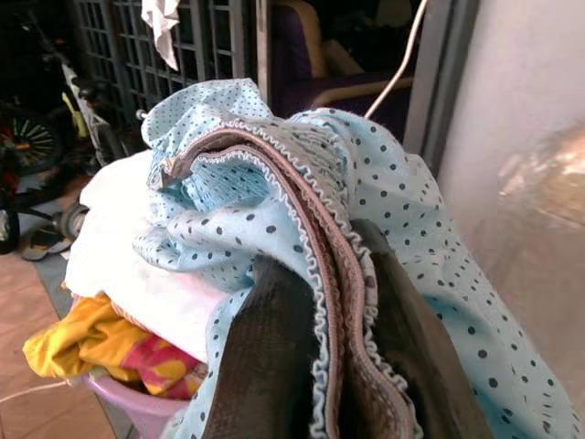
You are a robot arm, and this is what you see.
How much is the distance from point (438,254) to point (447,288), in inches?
Roughly 0.6 inches.
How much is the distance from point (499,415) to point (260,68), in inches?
Roughly 49.0 inches.
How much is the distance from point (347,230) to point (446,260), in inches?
Roughly 2.8 inches.
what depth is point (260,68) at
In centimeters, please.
Somewhere near 121.1 centimeters.
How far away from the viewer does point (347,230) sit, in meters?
About 0.061 meters from the camera.
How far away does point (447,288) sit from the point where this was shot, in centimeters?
It's roughly 10.7 centimeters from the lens.
